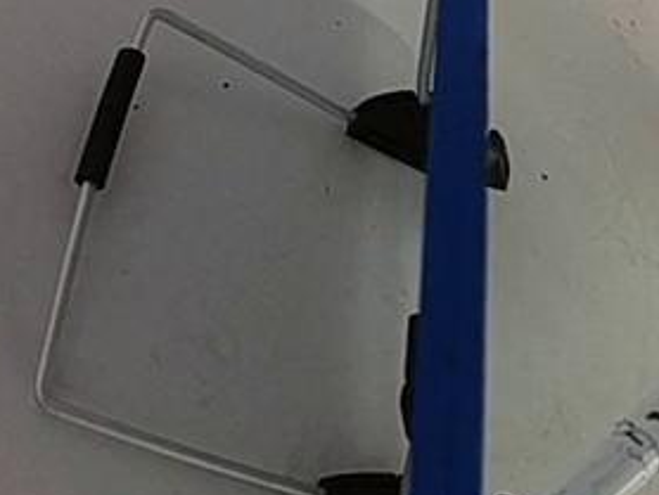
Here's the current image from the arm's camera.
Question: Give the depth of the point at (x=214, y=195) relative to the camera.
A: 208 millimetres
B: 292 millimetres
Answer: B

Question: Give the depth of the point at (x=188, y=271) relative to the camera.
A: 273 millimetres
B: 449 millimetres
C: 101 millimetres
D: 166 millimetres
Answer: A

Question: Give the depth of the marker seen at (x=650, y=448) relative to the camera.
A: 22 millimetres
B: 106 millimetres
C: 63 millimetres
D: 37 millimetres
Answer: B

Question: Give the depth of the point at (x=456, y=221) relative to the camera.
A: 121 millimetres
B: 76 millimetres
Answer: B

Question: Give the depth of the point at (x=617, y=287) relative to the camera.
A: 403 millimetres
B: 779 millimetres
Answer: A

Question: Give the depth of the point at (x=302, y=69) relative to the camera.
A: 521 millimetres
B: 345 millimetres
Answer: B

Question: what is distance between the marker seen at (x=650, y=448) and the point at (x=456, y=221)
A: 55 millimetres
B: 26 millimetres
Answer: A

